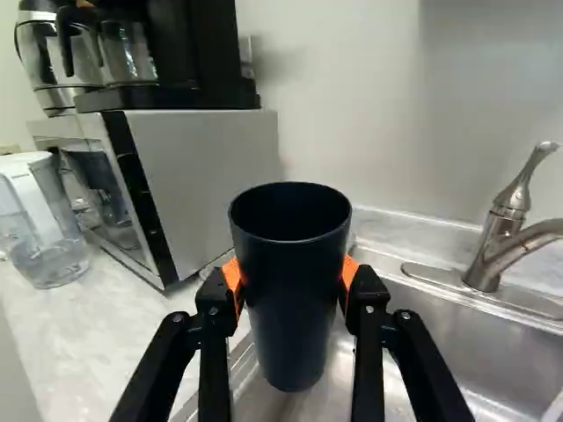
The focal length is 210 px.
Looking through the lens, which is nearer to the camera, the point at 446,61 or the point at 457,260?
the point at 446,61

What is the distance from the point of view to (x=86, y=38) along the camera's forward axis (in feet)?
1.228

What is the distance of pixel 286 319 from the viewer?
0.425ft

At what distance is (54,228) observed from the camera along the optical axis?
0.352 m

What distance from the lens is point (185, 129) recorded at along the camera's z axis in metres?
0.342

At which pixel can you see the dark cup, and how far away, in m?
[292, 303], 0.121 m

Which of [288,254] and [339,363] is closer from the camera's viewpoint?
[288,254]

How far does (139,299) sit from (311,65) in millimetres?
634

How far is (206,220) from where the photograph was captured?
1.374ft

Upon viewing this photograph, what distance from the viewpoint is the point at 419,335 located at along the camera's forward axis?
10.7 cm

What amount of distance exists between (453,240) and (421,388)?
479 mm

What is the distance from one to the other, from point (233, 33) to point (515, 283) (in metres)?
0.746

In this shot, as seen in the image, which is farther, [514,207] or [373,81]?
[373,81]

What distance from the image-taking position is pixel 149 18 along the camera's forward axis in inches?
14.08

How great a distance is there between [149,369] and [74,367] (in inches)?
13.61

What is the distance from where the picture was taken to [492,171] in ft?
1.326

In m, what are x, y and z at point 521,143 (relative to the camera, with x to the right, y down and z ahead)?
(0.420, -0.138, 0.367)

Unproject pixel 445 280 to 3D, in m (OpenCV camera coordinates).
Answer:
(0.312, 0.122, 0.416)
